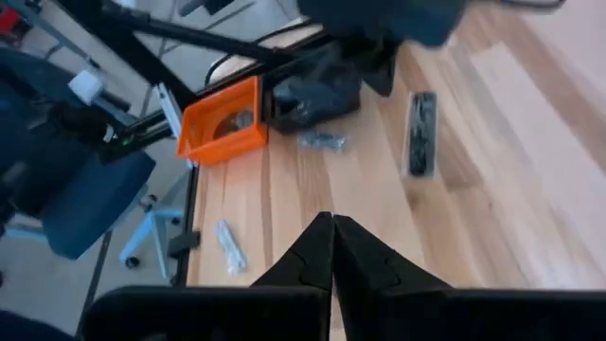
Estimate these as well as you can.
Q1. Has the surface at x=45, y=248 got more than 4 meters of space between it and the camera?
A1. No

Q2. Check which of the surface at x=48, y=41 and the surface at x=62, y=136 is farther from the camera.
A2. The surface at x=48, y=41

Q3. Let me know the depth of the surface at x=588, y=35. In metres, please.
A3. Around 0.354 meters

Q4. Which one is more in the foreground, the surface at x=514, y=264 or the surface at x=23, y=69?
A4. The surface at x=514, y=264

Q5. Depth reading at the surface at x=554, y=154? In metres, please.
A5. Around 0.309 meters

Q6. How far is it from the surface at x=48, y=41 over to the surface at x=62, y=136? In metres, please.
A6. Around 4.174 meters

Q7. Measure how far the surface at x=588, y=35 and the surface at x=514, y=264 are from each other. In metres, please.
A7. Around 0.289 meters

